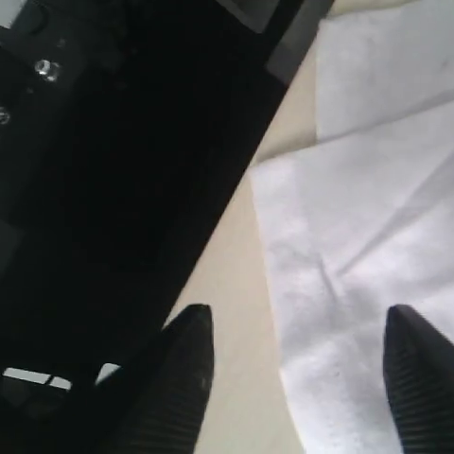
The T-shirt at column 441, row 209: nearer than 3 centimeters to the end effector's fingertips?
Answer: No
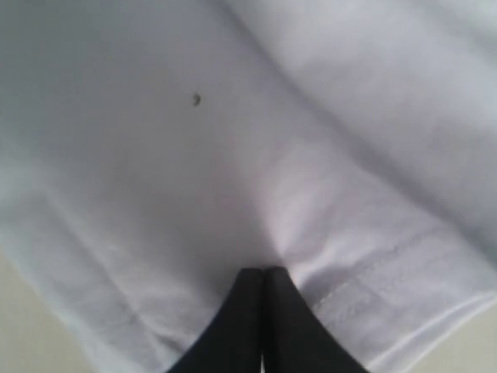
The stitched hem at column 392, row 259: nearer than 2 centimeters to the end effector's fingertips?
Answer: No
